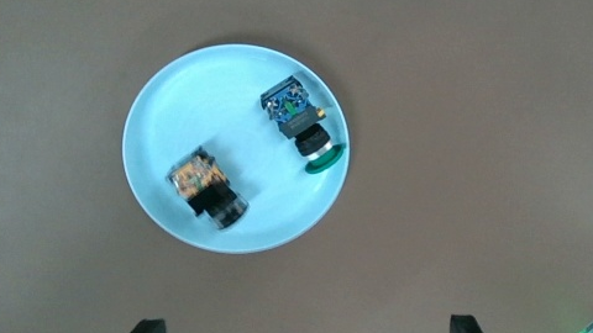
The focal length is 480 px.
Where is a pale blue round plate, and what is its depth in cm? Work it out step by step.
Location: (152, 176)
Edges: (122, 149), (349, 149)
Size in the image = 349 - 122 = 227 px
Physical size: about 18.3 cm
Distance from the camera = focal length * physical size / size in the image = 480 * 18.3 / 227 = 38.7 cm
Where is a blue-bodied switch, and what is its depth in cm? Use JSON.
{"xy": [300, 125], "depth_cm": 38.7}
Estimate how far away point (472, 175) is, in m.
0.466
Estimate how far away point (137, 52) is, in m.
0.375
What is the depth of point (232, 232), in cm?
43.5
